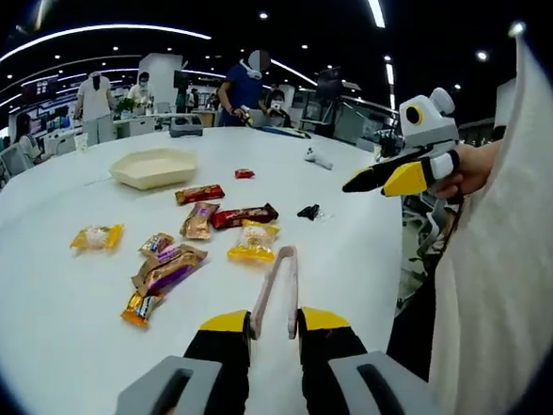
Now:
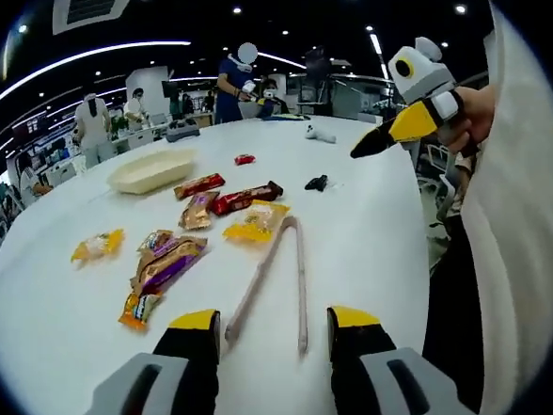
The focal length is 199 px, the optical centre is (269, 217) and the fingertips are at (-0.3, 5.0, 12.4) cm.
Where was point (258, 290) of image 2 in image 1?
[263, 310]
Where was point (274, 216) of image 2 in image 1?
[267, 238]
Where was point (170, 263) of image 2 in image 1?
[173, 270]
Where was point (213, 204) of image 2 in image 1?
[213, 217]
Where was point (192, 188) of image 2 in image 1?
[193, 196]
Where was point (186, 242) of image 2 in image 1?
[188, 252]
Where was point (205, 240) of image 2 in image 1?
[205, 253]
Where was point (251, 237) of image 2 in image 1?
[247, 256]
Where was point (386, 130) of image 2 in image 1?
[379, 173]
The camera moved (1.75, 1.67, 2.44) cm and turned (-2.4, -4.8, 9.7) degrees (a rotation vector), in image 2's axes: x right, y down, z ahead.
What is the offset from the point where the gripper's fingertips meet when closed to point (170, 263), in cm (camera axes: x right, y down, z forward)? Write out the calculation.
Match in image 1: (173, 270)
Lens distortion: significant, but it mostly cancels in the depth
Without the rotation = (173, 270) rotated by (2.4, 4.8, -9.7) degrees = (203, 273)
Shift in x = 203 - 170 = 33 px
Pixels from centre = 203 - 269 = -66 px
Depth = (focal length * move right - pixels from centre * move ahead) / shift = (199 * 1.75 - (-66) * 2.44) / 33 = (348.25 - (-161.04)) / 33 = 509.29 / 33 = 15.4 cm
Right of the camera: about -8.5 cm
Down from the camera: about 3.9 cm
Offset = (right, down, depth) - fingertips = (-8.5, 3.9, 15.4) - (-0.3, 5.0, 12.4) = (-8.2, -1.1, 3.0) cm
Between the fingers? no
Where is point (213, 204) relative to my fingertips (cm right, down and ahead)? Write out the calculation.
Match in image 1: (213, 217)
Lens distortion: small
Without the rotation = (213, 217) rotated by (2.4, 4.8, -9.7) degrees = (231, 217)
Shift in x = 231 - 213 = 18 px
Pixels from centre = 231 - 269 = -38 px
Depth = (focal length * move right - pixels from centre * move ahead) / shift = (199 * 1.75 - (-38) * 2.44) / 18 = (348.25 - (-92.72)) / 18 = 440.97 / 18 = 24.5 cm
Right of the camera = (x - centre x) * depth / focal length = (213 - 269) * 24.5 / 199 = -6.9 cm
Down from the camera = (y - centre y) * depth / focal length = (204 - 217) * 24.5 / 199 = -1.6 cm
Offset = (right, down, depth) - fingertips = (-6.9, -1.6, 24.5) - (-0.3, 5.0, 12.4) = (-6.6, -6.6, 12.1) cm
Between the fingers? no
